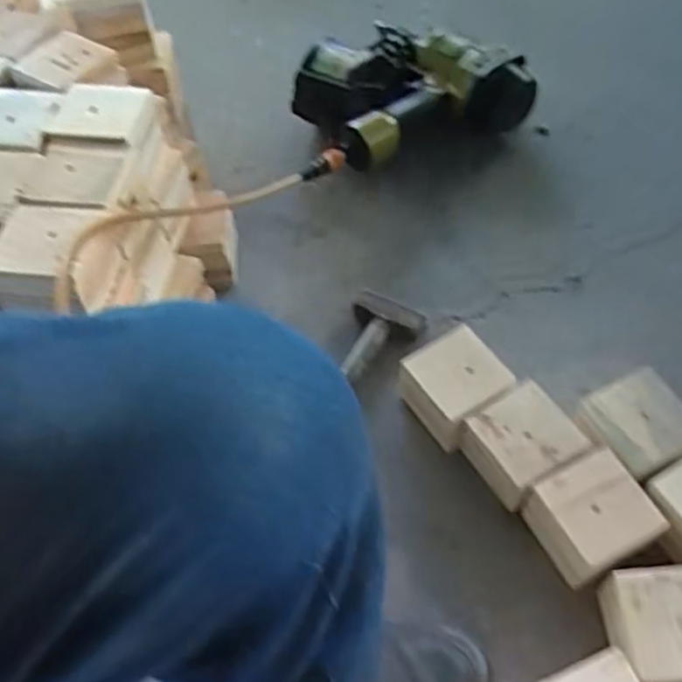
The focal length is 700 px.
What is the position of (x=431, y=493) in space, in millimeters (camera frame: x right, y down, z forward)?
(104, 175, 800)

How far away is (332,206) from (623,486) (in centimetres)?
56.6

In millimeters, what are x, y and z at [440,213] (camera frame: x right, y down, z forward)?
(141, -181, 995)

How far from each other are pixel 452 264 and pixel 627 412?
32.5cm

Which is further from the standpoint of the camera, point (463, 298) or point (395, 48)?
point (395, 48)

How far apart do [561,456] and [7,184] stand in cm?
61.6

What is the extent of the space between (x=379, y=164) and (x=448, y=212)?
15.2 centimetres

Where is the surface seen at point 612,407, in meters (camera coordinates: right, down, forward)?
(0.291, 0.072, 0.749)

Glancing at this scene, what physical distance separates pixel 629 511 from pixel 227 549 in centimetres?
53.5

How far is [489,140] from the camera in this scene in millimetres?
1227

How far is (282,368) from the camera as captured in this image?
279mm

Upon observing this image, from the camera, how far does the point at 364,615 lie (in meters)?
0.44

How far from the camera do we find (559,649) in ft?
2.22

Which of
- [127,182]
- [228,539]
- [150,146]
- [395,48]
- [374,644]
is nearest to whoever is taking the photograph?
[228,539]

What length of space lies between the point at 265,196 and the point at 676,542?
0.66m

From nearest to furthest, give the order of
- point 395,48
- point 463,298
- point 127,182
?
point 127,182
point 463,298
point 395,48

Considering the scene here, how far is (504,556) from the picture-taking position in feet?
2.46

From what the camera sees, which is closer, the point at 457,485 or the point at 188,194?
the point at 457,485

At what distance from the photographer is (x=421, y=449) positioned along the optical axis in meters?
0.83

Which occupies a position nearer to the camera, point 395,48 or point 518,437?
point 518,437

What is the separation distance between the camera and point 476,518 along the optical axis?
778 mm

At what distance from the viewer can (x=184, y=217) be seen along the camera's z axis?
82.1 centimetres

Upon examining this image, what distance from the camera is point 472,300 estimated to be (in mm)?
974
